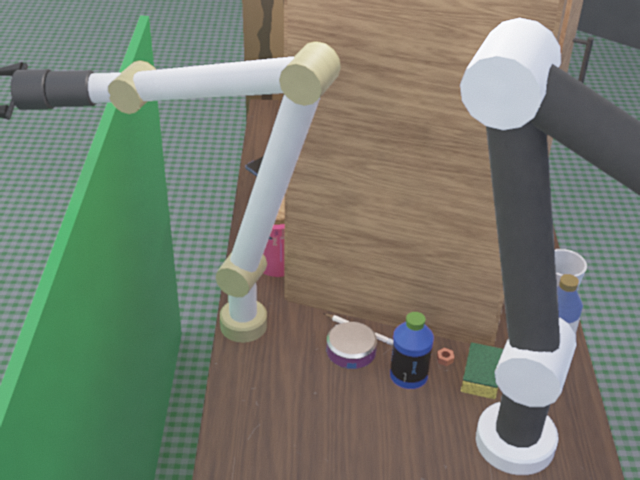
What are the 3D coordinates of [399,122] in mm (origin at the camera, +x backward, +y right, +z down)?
(-1372, 118, -175)

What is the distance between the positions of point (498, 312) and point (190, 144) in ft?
7.219

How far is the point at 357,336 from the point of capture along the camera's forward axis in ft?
5.131

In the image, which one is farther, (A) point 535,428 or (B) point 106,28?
(B) point 106,28

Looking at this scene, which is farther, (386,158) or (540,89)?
(386,158)

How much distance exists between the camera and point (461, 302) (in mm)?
1553

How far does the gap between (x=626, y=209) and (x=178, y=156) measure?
5.409 ft

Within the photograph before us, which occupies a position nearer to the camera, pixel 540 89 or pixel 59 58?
pixel 540 89

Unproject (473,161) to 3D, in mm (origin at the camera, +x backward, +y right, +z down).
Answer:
(-1375, 229, -117)

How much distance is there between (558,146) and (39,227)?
1.960 metres

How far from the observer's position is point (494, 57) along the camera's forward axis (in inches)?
39.87

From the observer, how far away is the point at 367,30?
1295mm

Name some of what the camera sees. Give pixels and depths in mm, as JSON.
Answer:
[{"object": "can", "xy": [351, 345], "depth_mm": 1547}, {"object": "bottle", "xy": [411, 352], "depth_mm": 1467}]

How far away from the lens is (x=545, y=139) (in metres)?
1.100

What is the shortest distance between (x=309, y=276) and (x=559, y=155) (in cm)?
216.7

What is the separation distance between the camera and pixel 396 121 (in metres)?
1.372

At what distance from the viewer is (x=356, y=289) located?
160.7cm

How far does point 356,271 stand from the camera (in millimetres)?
1581
